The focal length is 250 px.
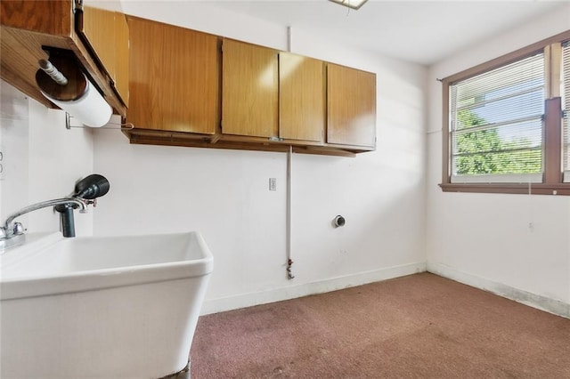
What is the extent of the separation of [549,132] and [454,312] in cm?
179

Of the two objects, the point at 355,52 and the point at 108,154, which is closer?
the point at 108,154

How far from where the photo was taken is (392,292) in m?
2.59

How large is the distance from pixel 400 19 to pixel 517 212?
2140 mm

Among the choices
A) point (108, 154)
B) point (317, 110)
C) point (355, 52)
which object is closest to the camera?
point (108, 154)

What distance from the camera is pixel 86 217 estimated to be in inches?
67.3

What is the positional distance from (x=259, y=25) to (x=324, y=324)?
2.61 meters

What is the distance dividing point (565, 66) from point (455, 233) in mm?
1803

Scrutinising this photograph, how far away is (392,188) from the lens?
299cm

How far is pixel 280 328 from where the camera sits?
75.3 inches

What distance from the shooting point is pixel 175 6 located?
2.00 metres

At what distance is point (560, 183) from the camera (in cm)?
216

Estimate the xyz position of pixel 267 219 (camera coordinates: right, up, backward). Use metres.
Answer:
(-0.16, -0.28, -2.34)

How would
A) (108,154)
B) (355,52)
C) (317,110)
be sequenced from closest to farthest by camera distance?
(108,154) → (317,110) → (355,52)

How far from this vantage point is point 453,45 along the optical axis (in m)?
2.77

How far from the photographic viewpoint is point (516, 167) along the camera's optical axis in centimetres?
248

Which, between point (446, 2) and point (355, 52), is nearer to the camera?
point (446, 2)

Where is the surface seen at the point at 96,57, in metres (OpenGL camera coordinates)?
(-0.63, 0.44, -0.84)

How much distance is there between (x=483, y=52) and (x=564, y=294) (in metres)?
2.43

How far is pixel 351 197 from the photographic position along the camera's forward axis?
2734 mm

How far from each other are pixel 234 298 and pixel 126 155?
145 cm

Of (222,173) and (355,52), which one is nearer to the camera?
(222,173)

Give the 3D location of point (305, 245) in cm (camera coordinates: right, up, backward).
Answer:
(20, -56, -250)
